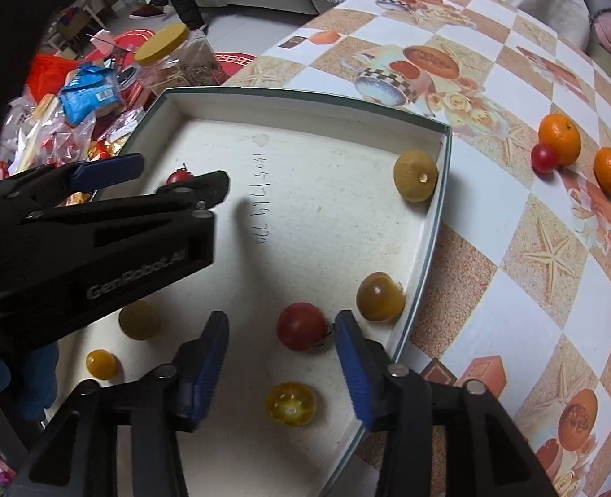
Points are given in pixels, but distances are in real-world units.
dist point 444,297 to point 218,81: 522 mm.
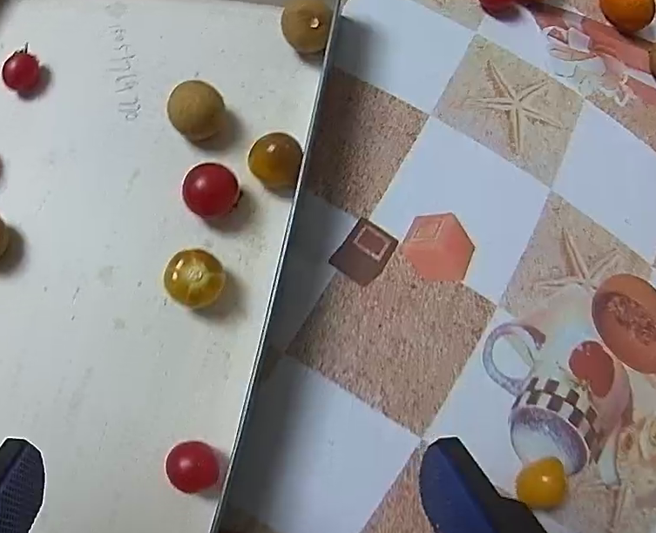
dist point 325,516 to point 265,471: 30 mm.
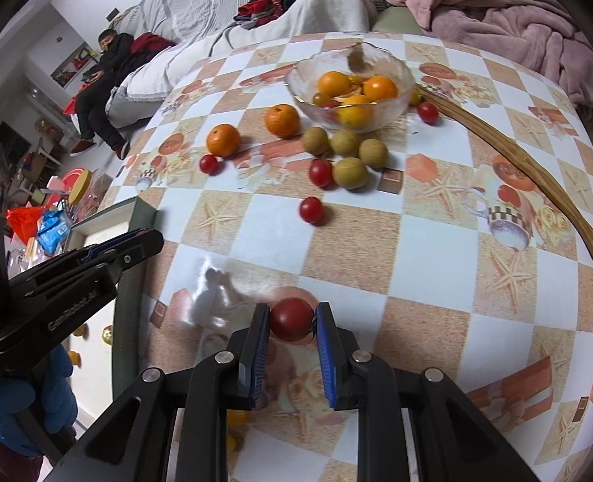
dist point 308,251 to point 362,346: 81 mm.
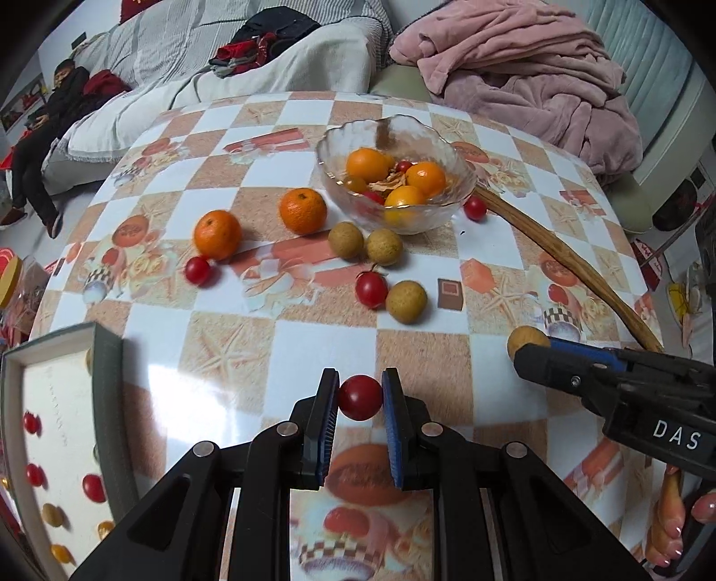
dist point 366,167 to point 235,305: 150 mm.
